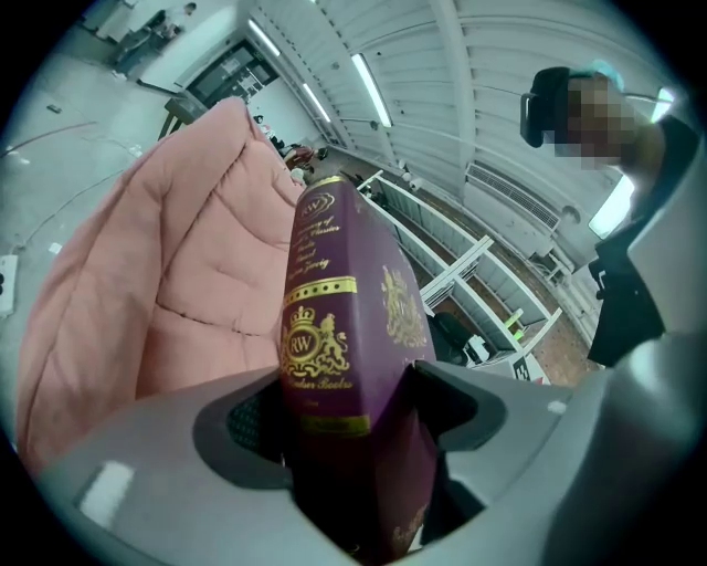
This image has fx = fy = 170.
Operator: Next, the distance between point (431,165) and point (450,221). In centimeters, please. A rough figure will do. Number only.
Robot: 177
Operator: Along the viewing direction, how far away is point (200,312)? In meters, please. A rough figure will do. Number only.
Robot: 0.32
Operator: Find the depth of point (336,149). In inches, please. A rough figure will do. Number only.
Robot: 187
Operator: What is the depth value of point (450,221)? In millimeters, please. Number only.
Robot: 1654
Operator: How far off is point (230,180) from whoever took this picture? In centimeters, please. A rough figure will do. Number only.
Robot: 32
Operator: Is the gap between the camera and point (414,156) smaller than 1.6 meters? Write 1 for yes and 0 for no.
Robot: 0
